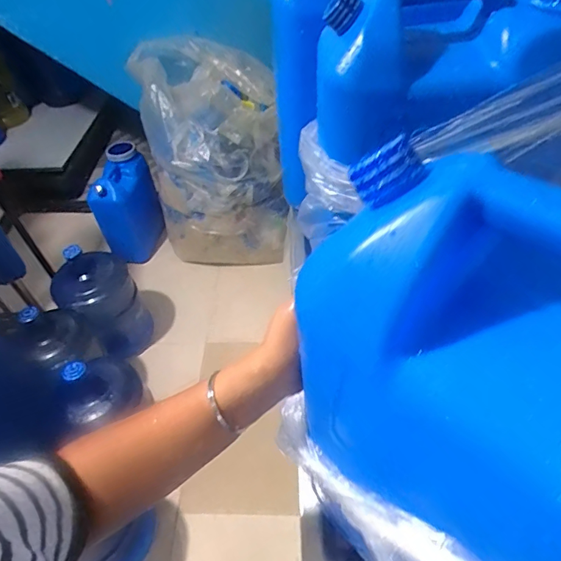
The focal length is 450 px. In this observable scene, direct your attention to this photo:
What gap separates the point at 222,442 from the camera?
0.373 meters

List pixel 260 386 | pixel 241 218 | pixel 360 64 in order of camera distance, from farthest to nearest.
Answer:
pixel 241 218 > pixel 360 64 > pixel 260 386

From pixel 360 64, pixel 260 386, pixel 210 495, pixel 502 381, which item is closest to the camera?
pixel 502 381

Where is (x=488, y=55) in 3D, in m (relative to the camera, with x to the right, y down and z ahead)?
(0.216, -0.233, 0.461)

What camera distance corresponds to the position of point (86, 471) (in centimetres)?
36.2

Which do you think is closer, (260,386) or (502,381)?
(502,381)

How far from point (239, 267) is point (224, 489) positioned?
1.055 metres

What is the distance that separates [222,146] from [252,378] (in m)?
1.397

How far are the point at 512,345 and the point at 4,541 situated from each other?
0.986 feet

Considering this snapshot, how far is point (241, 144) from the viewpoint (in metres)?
1.645

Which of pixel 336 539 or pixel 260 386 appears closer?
pixel 260 386

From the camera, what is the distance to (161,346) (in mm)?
2212

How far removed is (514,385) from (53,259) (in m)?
2.824

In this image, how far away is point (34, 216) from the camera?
92.82 inches

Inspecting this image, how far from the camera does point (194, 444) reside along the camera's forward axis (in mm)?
363

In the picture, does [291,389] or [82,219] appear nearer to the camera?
[291,389]

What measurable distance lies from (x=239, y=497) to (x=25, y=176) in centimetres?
192.5

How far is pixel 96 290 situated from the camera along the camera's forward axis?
1477 mm

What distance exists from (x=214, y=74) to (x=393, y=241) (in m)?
1.573

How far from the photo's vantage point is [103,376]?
1223 millimetres

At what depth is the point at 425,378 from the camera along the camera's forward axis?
0.754ft

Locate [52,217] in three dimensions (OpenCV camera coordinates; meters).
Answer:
(-1.231, -0.338, 2.406)

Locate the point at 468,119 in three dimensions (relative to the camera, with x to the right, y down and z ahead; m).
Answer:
(0.192, -0.164, 0.456)
